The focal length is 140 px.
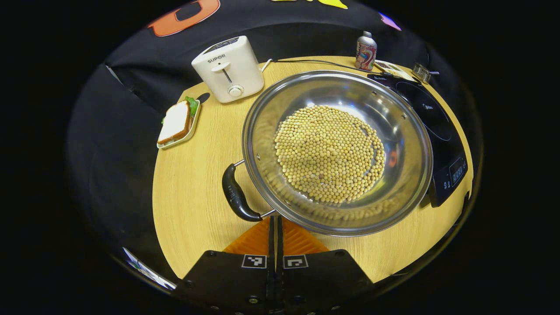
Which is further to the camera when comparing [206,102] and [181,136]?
[206,102]

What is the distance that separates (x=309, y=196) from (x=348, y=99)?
0.672 ft

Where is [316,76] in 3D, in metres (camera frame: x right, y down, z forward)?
(0.064, -0.160, 0.193)

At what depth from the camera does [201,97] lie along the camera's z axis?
0.350 meters

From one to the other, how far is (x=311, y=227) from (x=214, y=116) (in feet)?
1.054

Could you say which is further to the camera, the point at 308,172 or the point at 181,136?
the point at 181,136

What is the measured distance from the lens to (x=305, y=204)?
0.166m

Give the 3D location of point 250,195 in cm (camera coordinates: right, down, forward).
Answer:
(-4.4, 6.4, 20.8)

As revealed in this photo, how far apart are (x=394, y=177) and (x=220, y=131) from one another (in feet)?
1.106

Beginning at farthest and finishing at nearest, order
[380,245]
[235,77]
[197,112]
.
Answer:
[197,112], [235,77], [380,245]

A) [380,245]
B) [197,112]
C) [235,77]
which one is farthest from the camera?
[197,112]

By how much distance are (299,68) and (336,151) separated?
31.3cm

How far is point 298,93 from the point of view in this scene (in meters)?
0.217

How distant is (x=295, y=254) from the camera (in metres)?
0.076

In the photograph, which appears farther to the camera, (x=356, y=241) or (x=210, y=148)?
(x=210, y=148)

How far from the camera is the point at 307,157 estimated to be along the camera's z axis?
20.7 cm

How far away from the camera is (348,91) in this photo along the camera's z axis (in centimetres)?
20.1

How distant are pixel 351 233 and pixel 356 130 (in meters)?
0.185

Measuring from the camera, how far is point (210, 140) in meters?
0.268

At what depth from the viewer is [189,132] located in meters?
0.264

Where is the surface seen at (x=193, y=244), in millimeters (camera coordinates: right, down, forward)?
(-165, 185, 183)

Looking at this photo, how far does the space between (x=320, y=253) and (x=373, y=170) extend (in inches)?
6.73

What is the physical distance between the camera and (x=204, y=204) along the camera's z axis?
0.214 m
